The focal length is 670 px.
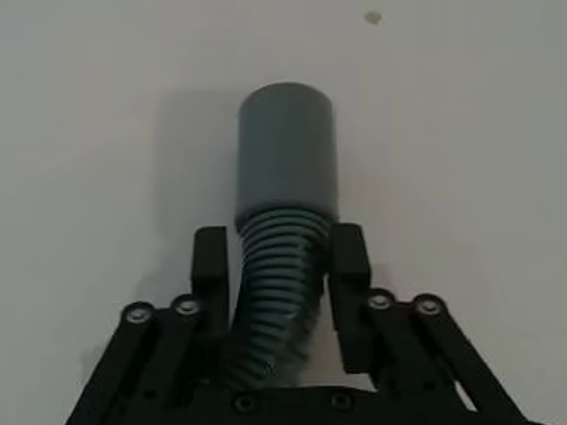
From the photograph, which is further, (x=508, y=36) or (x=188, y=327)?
(x=508, y=36)

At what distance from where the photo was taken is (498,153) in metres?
0.199

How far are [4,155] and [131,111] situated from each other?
0.039m

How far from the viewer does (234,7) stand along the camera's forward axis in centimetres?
21.6

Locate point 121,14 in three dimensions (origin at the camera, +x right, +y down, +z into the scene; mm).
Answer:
(-53, -65, 213)

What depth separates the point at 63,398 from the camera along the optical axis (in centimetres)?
16.6

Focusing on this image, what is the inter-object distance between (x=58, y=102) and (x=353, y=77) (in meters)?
0.091

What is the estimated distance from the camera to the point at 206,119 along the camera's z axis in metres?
0.199

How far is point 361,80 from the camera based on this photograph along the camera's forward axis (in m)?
0.207

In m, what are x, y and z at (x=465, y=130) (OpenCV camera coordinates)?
(0.054, -0.025, 0.202)

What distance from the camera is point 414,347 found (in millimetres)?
144

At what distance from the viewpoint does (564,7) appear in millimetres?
223

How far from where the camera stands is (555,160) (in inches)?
7.85

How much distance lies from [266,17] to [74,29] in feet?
0.205

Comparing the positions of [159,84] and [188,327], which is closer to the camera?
[188,327]

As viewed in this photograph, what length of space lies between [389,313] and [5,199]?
0.364ft

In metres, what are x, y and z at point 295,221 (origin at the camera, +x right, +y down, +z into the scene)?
(0.003, 0.002, 0.165)

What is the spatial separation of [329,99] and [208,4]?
2.09 inches

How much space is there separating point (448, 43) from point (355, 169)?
0.186 feet

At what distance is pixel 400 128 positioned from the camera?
0.659 feet

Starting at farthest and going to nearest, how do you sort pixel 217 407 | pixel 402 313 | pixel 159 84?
pixel 159 84 → pixel 402 313 → pixel 217 407

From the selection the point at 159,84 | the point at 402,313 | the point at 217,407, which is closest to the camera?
the point at 217,407
